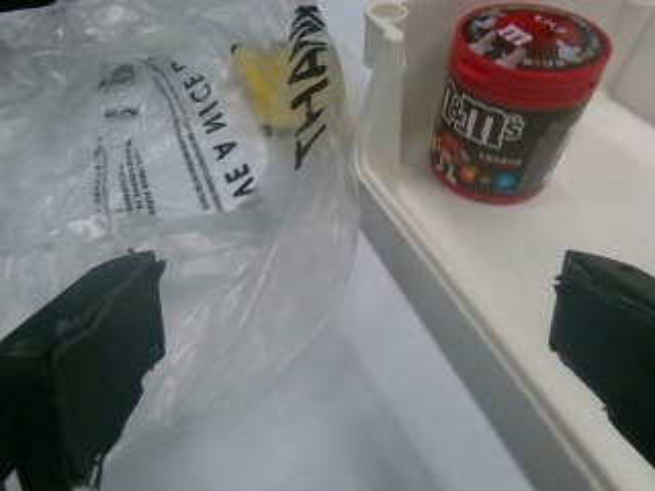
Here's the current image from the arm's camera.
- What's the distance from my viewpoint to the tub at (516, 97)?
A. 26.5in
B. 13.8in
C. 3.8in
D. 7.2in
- D.
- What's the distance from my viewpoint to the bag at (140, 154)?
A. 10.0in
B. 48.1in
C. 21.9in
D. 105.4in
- A.
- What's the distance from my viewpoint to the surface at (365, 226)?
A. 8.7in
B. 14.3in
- A.
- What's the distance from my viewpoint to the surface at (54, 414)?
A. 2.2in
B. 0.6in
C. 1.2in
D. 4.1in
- A.
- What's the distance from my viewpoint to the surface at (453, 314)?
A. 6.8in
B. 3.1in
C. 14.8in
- A.
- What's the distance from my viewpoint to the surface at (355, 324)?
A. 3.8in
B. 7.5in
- B.
